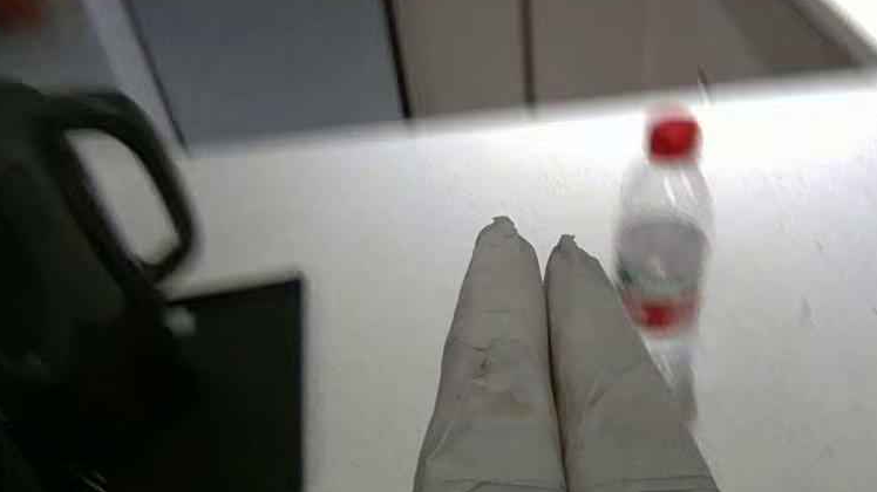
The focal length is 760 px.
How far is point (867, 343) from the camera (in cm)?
56.8
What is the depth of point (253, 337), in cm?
63.5
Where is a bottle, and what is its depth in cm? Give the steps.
Location: (667, 198)
Edge pixels: (617, 255), (703, 265)
Size in the image = √((703 - 617)² + (265 - 255)²) = 87 px
Actual size ≈ 5.4 cm
Distance from the camera = focal length × actual size / size in the image = 760 × 5.4 / 87 = 47.2 cm
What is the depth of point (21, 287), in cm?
47.0
